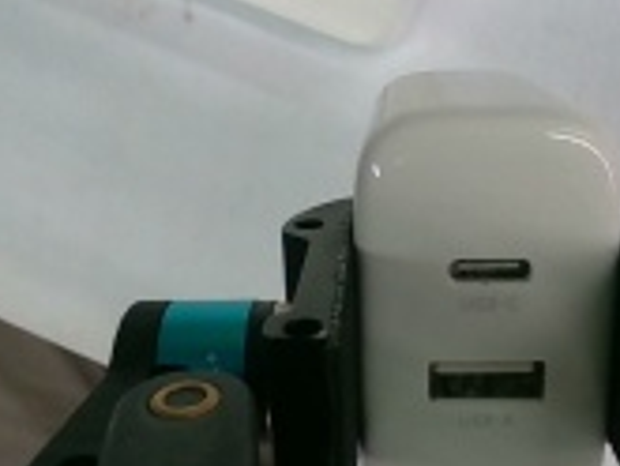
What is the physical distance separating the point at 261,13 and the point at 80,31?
0.059 m

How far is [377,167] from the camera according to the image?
0.096 metres

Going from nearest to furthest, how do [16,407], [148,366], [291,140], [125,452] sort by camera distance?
[125,452]
[148,366]
[291,140]
[16,407]

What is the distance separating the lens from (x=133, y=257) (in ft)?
0.915

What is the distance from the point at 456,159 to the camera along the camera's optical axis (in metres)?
0.094

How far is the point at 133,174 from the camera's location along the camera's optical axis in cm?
27.3

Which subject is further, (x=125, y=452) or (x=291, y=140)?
(x=291, y=140)

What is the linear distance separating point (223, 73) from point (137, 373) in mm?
182

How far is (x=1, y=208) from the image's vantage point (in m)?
0.287

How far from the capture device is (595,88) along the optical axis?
0.762ft

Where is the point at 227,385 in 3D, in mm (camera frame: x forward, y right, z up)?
(76, -7, -14)

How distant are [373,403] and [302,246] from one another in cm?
2.3

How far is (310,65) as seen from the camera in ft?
0.828

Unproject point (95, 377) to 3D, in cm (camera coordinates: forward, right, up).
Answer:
(50.4, -12.8, -8.8)

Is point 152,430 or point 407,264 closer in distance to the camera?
point 152,430

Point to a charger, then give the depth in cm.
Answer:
[479,325], 9.9 cm

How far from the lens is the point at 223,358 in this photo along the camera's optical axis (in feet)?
0.297

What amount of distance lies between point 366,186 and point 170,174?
18.1 centimetres
